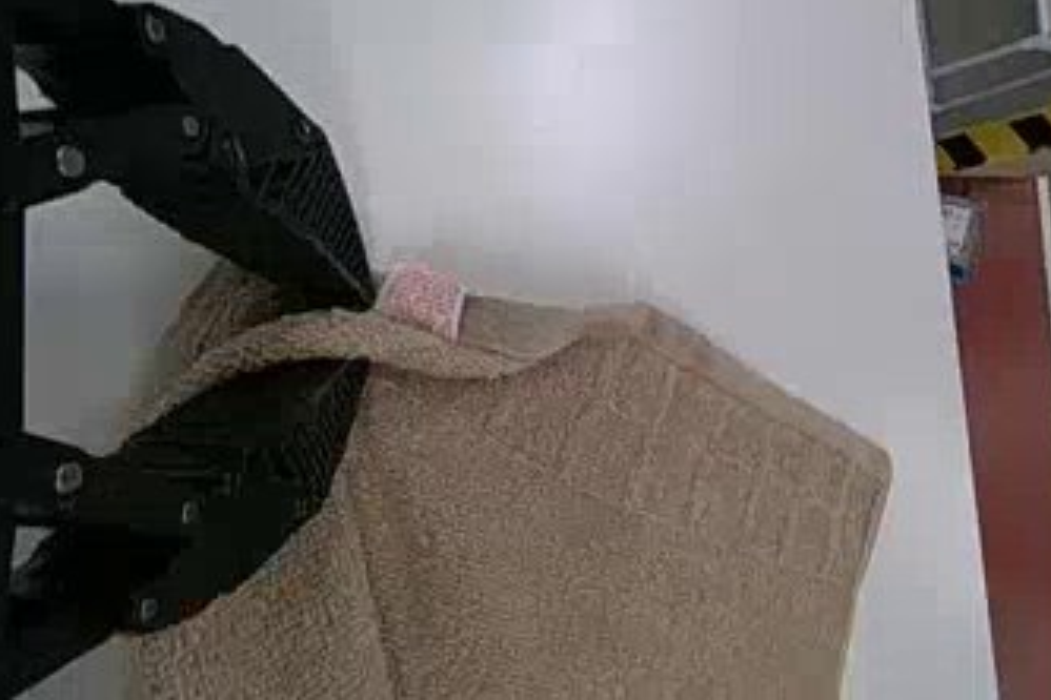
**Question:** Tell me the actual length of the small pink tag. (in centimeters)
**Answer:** 2

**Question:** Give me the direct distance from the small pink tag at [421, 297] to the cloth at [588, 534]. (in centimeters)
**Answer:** 10

